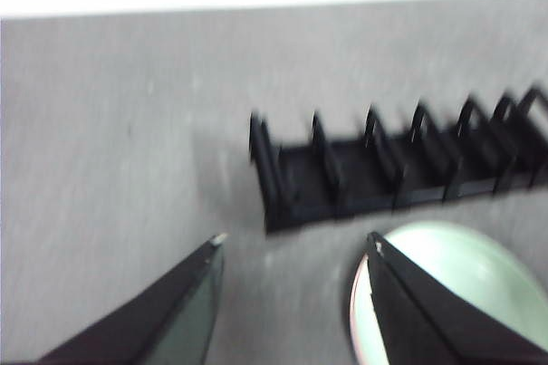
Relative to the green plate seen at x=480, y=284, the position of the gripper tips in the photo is higher.
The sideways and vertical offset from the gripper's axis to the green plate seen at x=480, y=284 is 200 mm right and 227 mm down.
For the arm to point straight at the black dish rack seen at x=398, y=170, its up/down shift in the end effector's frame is 113 mm down.
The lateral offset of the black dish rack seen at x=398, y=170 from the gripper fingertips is 113 mm right.
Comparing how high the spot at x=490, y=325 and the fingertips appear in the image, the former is lower.
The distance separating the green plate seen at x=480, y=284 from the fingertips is 403 mm.
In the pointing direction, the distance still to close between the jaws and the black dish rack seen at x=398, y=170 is 316 mm.
